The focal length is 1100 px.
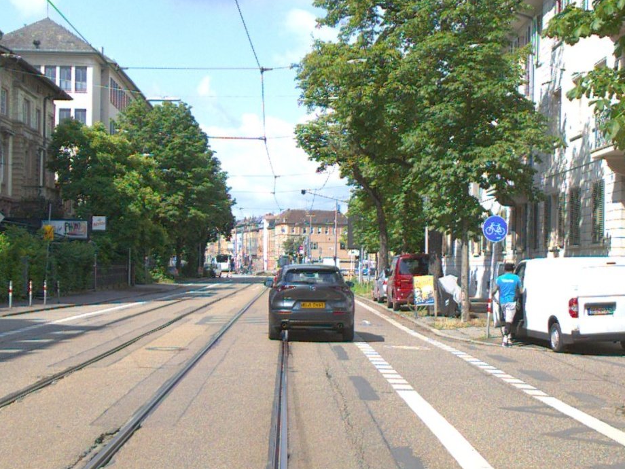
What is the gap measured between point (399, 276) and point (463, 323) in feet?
31.6

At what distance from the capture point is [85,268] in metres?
58.8

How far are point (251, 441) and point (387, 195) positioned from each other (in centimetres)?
4389

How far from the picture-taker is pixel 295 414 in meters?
11.4

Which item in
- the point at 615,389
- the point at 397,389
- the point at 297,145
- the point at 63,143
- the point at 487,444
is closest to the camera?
the point at 487,444

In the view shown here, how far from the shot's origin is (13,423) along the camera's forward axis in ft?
34.1

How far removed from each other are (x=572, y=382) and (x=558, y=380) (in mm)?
192

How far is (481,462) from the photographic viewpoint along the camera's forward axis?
8567 millimetres

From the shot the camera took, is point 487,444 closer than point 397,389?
Yes

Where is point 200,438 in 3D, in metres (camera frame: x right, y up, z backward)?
(-0.99, -1.71, -9.61)

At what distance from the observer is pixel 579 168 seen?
33.8 metres

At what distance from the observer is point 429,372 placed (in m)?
16.1

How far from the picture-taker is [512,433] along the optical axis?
10.2 meters

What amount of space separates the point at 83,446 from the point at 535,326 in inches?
656

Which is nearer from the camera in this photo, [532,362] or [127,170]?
[532,362]

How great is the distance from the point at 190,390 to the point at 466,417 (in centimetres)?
370

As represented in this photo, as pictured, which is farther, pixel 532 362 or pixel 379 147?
pixel 379 147

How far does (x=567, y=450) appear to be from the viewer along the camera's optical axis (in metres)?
9.34

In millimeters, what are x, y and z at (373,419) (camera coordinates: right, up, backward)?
(614, -1786, -11048)

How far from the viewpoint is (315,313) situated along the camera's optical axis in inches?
854

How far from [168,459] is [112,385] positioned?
5324mm

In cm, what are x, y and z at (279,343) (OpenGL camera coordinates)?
(-64, -204, -2154)

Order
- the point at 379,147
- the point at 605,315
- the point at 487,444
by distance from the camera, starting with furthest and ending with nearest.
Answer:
the point at 379,147 → the point at 605,315 → the point at 487,444
